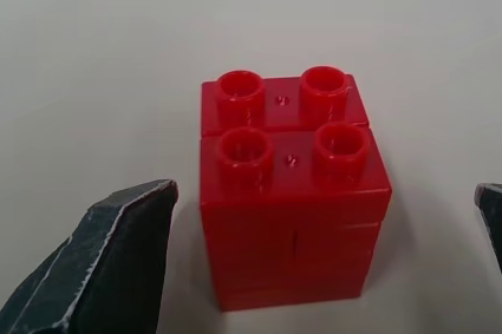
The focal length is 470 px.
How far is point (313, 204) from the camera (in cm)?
8.1
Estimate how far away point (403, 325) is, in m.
0.098
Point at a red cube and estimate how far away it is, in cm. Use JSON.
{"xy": [293, 204], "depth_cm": 8.1}
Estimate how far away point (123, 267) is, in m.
0.069
